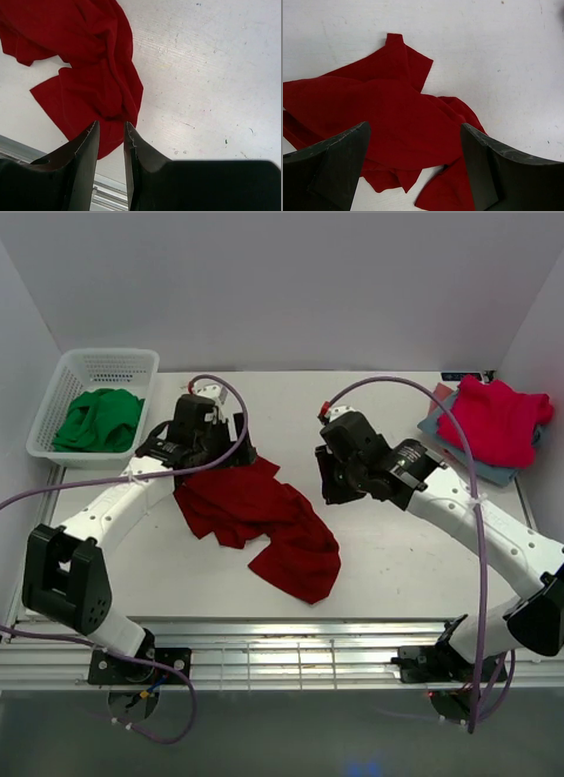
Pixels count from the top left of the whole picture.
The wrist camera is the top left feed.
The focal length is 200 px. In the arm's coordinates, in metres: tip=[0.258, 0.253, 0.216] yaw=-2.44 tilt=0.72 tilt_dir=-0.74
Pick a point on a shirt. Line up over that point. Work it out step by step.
Shirt: pixel (84, 56)
Spot straight below the gripper: (127, 97)
Offset right in the picture ≈ -0.068 m
Offset up in the picture ≈ 0.062 m
Picture right, in the arm's axes = (cos(yaw), sin(yaw)) = (cos(-2.44), sin(-2.44)) = (-0.764, -0.645)
Picture up, in the arm's axes = (-sin(yaw), cos(yaw)) = (0.645, -0.764)
Move = offset right · picture right + offset up · picture up = -0.068 · (-0.764, -0.645) + 0.062 · (0.645, -0.764) = (0.092, -0.004) m
New position = tip + move = (0.258, 0.253) + (0.092, -0.004) = (0.350, 0.249) m
Distance to move = √(0.092² + (-0.004)²) = 0.092 m
Lined up before moving (within 0.02 m)? 0.092 ≥ 0.02, so no
